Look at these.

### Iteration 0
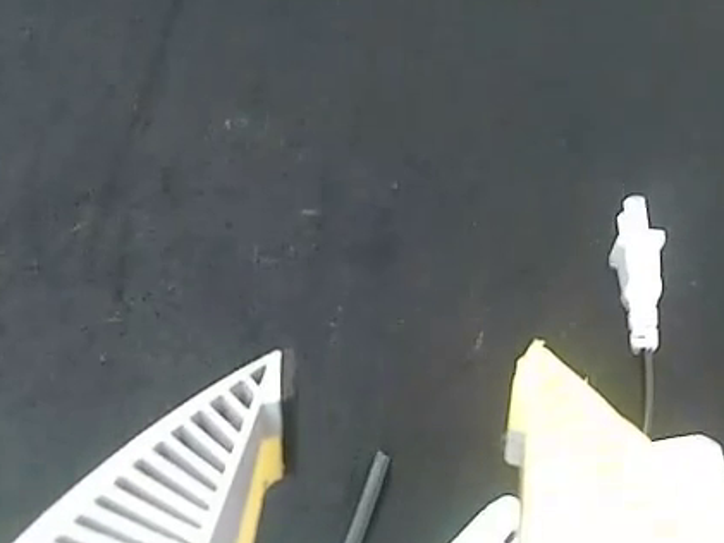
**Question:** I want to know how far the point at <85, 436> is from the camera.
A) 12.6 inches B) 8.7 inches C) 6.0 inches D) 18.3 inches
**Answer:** B


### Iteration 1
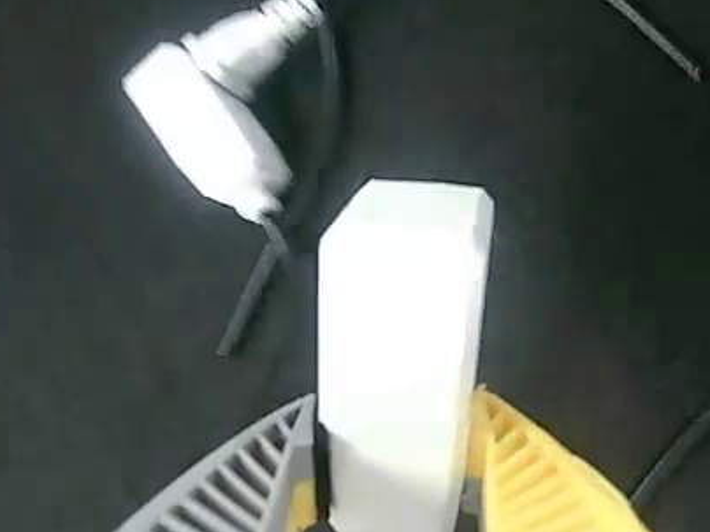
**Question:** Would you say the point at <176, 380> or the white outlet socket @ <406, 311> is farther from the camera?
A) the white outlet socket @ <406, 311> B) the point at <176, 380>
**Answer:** B

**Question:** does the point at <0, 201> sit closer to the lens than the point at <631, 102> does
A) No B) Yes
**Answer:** A

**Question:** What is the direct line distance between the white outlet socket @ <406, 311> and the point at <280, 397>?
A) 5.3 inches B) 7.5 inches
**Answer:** A

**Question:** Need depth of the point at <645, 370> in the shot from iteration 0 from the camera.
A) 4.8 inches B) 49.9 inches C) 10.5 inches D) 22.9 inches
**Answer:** C

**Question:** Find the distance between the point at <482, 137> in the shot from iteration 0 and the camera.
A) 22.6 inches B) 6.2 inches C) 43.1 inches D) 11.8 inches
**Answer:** D

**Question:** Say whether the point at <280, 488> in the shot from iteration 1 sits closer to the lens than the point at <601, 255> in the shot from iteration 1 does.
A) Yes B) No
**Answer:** A

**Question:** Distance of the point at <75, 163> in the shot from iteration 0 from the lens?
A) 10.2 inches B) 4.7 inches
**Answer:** A

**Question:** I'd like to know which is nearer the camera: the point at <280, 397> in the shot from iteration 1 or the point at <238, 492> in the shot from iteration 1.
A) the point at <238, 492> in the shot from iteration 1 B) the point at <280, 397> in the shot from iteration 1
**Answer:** A

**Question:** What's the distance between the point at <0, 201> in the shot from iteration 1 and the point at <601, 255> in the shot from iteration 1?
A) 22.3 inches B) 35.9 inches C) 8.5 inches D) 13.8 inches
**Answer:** C

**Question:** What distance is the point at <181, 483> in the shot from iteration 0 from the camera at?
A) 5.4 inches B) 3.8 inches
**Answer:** B

